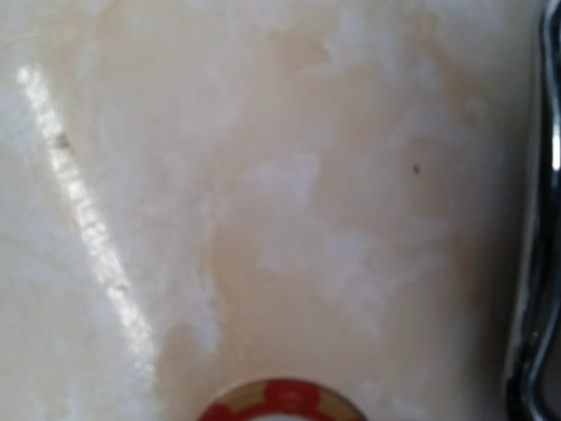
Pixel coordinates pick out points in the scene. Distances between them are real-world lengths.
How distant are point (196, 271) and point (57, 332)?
0.109 feet

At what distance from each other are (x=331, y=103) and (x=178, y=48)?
32 millimetres

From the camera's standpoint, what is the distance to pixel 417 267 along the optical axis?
9.3cm

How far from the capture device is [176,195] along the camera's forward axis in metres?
0.09

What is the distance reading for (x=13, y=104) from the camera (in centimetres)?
9.1

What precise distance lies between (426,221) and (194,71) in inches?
2.14

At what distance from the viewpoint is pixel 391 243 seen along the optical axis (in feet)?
0.30

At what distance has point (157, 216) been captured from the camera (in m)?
0.09

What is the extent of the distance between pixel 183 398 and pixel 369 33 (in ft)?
0.27

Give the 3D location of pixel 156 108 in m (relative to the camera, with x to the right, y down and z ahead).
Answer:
(-0.024, -0.020, 0.092)

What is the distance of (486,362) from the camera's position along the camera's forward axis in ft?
0.31

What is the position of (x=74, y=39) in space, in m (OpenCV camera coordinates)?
(-0.042, -0.035, 0.091)

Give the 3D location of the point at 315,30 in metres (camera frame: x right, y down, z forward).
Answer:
(0.007, -0.035, 0.091)

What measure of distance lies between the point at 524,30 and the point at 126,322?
102mm

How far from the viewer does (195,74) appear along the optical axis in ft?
0.30

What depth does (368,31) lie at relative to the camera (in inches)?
3.58

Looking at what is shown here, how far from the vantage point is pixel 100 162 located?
92 millimetres
